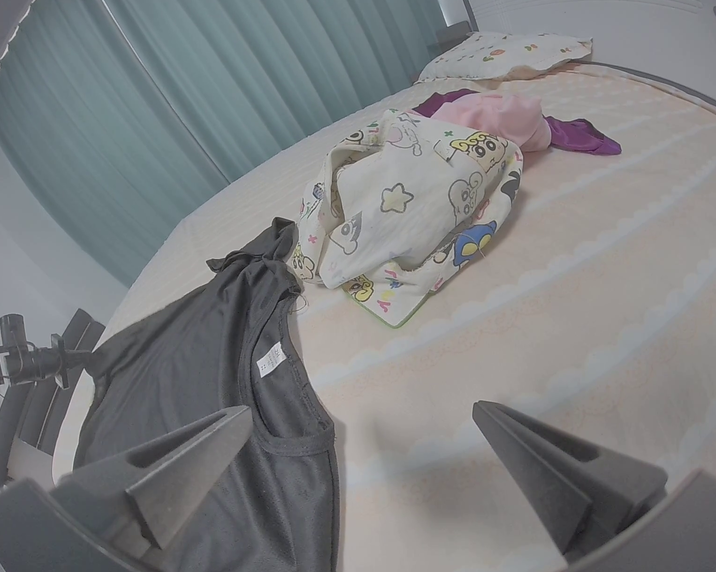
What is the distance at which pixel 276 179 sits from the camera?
69.1 cm

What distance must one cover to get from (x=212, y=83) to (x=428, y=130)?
5.387 ft

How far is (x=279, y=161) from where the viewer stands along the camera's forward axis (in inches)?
36.39

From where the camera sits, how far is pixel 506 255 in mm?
185

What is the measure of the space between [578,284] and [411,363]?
5.35 inches

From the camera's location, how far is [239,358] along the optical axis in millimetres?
230

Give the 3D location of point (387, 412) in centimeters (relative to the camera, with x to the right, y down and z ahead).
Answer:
(1.9, 8.2, 14.6)

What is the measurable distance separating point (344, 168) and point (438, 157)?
0.274ft

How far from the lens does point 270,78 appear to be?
109.8 cm

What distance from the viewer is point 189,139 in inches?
47.97

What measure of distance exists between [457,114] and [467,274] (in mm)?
169

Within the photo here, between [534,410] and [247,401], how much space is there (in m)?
0.216

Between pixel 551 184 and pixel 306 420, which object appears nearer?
pixel 306 420

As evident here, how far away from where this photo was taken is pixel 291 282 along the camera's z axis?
0.854ft

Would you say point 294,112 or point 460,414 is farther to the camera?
point 294,112

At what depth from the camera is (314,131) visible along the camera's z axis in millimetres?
1367

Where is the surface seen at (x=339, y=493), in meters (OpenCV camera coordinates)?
(-0.011, 0.127, 0.121)

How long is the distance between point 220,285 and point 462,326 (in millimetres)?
331

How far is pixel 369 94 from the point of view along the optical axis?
1.259m

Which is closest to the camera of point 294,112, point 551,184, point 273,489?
point 273,489

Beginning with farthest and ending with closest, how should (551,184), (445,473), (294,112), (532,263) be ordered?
(294,112) → (551,184) → (532,263) → (445,473)

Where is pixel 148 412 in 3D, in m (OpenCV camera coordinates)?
(-0.282, 0.170, 0.239)

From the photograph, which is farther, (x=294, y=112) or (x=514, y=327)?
(x=294, y=112)
